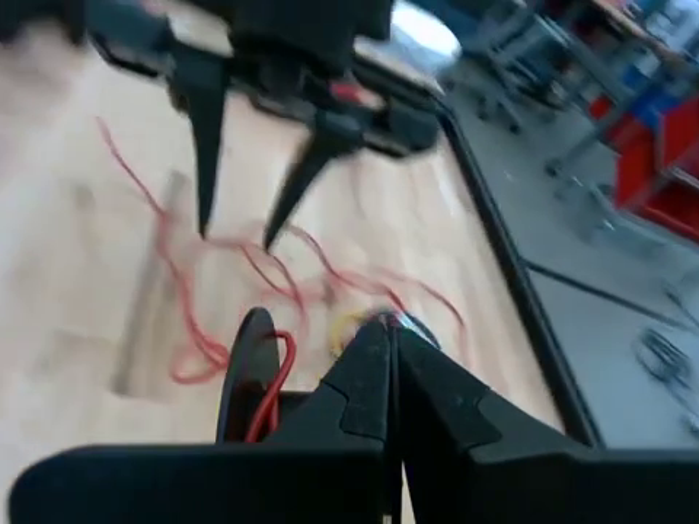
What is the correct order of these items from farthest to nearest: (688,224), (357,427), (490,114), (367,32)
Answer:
(490,114)
(688,224)
(367,32)
(357,427)

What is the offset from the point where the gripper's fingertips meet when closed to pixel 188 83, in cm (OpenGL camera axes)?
(-8.5, 10.3, -11.1)

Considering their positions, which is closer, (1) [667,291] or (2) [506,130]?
(1) [667,291]

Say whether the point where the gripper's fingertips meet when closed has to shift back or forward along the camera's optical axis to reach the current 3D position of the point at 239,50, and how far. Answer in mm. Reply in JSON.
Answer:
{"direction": "forward", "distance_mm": 123}

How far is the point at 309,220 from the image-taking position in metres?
0.420

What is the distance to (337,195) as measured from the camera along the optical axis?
468mm

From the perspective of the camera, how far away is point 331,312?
359 mm

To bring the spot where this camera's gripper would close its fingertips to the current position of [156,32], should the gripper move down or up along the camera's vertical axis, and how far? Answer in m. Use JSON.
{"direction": "up", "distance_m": 0.125}

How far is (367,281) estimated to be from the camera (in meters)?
0.403

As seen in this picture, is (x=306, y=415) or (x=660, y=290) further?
(x=660, y=290)

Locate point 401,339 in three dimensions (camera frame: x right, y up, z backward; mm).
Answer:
(11, -16, -96)

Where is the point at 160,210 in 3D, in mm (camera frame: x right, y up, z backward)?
(-138, 38, -342)

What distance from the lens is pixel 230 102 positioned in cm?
48.5

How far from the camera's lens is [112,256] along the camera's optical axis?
297 millimetres

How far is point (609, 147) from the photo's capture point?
3083 mm

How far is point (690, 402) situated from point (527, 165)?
5.685 feet

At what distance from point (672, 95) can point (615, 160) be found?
457mm

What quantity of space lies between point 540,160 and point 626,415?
211.7 centimetres

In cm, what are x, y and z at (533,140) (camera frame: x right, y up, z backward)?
(142.5, 94.1, -365.1)

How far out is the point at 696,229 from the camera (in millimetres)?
2886

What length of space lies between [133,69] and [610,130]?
3.452 metres

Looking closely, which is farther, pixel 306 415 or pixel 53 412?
pixel 53 412

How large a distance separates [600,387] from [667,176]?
145.7 cm

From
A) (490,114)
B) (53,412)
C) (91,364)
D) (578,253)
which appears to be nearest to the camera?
(53,412)

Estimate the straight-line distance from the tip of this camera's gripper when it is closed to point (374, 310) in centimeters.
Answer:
27.7

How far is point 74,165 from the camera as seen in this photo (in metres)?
0.330

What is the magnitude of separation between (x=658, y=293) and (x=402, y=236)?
303.8 cm
